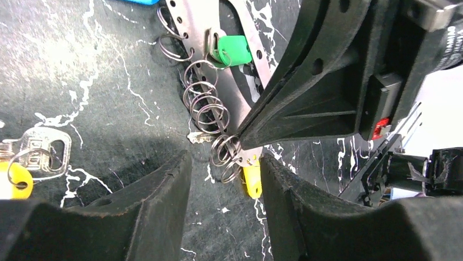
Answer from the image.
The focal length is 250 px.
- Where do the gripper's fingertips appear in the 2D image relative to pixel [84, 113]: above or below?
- below
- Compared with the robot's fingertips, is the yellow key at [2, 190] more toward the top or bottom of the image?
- bottom
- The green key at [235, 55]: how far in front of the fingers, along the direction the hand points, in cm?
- approx. 8.2 cm
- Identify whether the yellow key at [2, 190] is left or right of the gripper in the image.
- left
